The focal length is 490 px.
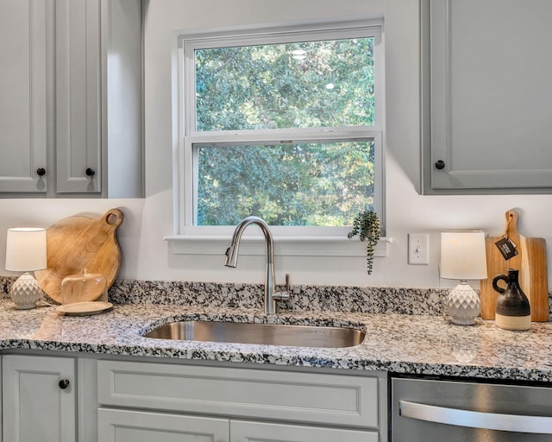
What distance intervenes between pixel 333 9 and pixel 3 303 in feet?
6.57

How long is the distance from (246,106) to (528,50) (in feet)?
3.83

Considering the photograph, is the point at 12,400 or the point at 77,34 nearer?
the point at 12,400

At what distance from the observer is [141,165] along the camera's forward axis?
2254mm

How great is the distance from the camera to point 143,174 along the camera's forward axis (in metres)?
2.26

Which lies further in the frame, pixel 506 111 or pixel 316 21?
pixel 316 21

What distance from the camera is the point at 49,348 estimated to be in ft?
5.30

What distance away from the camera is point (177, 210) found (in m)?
2.27

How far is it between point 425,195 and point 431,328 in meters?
0.49

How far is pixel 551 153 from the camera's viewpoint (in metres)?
1.64

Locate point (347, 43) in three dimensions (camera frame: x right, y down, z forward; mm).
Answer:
(315, -785, 2162)

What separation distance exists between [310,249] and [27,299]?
126 centimetres

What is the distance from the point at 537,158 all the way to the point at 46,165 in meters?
1.89

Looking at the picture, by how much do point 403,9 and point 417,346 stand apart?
135 cm

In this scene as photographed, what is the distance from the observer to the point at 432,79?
67.3 inches

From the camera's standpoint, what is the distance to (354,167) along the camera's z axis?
217 centimetres

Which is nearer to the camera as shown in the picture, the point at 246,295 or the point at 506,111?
the point at 506,111

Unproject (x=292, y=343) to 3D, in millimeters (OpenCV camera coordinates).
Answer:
(68, 493, 1972)

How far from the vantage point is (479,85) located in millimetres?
1684

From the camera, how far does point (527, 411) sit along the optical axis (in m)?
1.34

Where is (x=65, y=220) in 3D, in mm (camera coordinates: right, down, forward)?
(-1005, -2, 2326)
